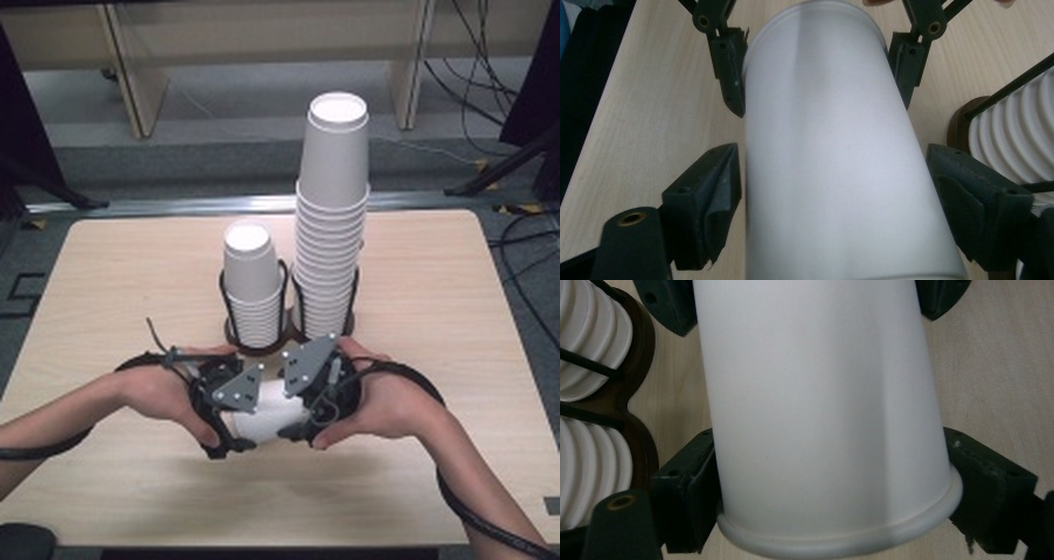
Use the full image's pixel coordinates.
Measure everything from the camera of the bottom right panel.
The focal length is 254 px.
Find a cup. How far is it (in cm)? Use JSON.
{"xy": [817, 397], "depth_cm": 5.2}
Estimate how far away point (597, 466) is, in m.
0.14
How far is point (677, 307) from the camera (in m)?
0.08
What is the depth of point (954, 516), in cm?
6.8
